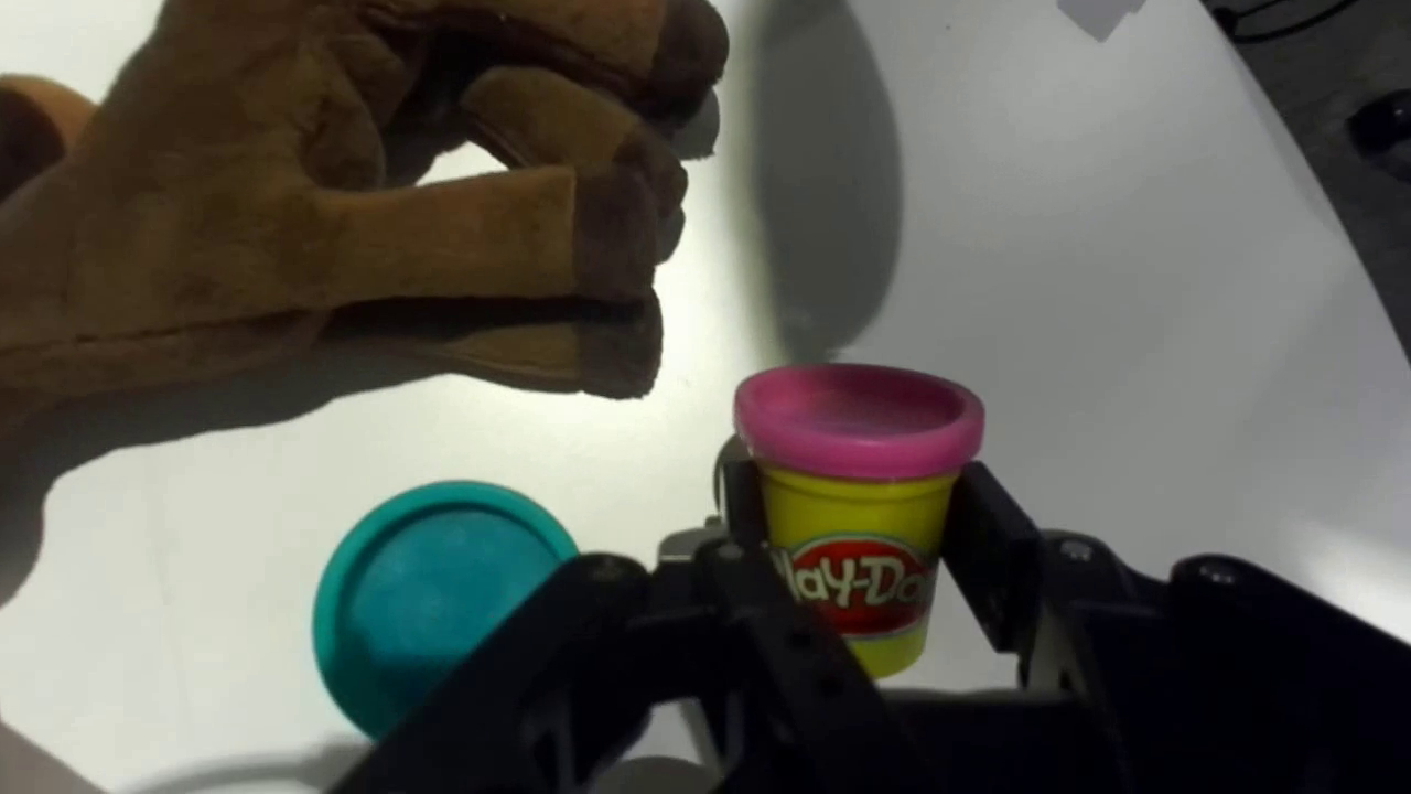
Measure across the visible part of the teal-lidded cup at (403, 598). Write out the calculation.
Actual span: about 4.8 cm
Opposite edges: (320, 677), (517, 492)
Span in pixels = sqrt((517 - 320)^2 + (677 - 492)^2) = 270 px
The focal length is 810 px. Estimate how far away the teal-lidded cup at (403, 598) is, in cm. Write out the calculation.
Depth = focal length * actual span / span in pixels = 810 * 4.8 / 270 = 14.4 cm
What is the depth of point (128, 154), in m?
0.152
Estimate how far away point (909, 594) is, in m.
0.160
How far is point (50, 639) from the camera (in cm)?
19.2
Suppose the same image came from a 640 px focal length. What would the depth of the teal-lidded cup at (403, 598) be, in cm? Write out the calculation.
Depth = focal length * actual span / span in pixels = 640 * 4.8 / 270 = 11.4 cm
